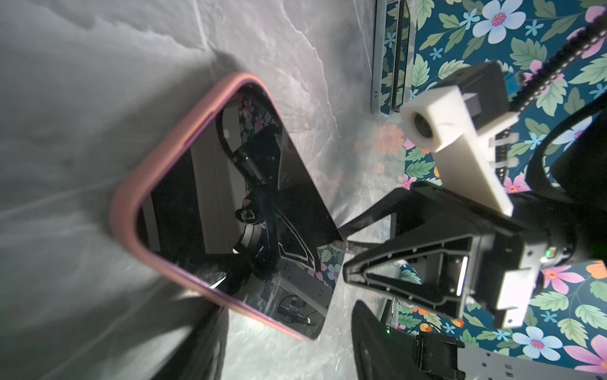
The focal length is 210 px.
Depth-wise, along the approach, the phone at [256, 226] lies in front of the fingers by 0.8 inches.
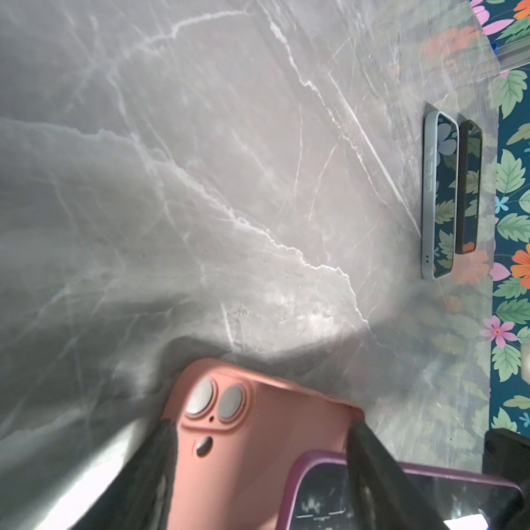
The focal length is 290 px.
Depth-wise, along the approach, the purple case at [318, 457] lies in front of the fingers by 0.3 inches.
